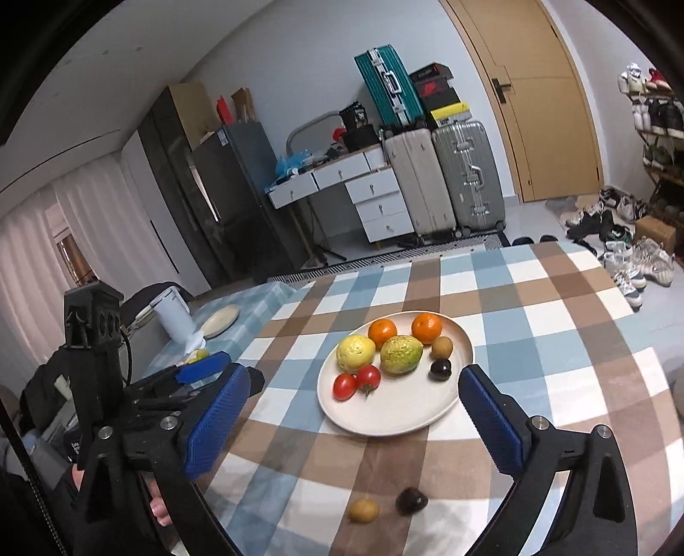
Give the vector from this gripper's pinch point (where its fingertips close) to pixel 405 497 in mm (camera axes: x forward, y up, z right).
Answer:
(40, -132, 42)

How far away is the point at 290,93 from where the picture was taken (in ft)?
5.753

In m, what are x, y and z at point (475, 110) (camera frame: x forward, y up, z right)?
(1.489, 1.436, 0.938)

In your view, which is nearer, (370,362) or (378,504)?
(378,504)

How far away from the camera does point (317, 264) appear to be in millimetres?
2219

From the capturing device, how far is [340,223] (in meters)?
2.359

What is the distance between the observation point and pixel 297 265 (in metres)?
2.234

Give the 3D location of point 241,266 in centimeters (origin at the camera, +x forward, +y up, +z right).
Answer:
(246.2, 29.5, -113.1)

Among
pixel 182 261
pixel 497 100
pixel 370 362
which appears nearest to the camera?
pixel 370 362

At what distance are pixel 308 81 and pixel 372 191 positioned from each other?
4.077 feet

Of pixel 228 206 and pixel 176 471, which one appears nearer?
pixel 176 471

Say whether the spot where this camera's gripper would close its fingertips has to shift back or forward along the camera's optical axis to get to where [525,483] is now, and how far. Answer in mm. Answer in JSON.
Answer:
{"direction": "back", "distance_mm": 87}

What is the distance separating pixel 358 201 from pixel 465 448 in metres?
1.732

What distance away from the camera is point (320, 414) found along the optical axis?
1.017 feet

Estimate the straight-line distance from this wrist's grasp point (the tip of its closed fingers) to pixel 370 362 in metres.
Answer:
0.217

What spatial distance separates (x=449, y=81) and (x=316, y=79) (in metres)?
1.088

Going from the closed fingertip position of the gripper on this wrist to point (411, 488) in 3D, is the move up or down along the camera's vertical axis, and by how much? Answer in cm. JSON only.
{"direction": "down", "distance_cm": 12.9}

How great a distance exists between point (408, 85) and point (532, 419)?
181.5 centimetres

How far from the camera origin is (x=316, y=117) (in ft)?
6.068

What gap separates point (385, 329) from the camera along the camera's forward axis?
0.353 meters

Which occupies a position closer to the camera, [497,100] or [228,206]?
[497,100]

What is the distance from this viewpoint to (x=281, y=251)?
6.974 feet

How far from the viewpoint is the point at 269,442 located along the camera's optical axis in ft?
0.957

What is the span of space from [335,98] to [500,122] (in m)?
1.348

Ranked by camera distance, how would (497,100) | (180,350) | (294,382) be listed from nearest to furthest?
(294,382)
(180,350)
(497,100)

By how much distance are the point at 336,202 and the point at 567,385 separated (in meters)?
2.274

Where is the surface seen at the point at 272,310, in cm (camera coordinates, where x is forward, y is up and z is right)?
(99.8, -5.8, -32.3)
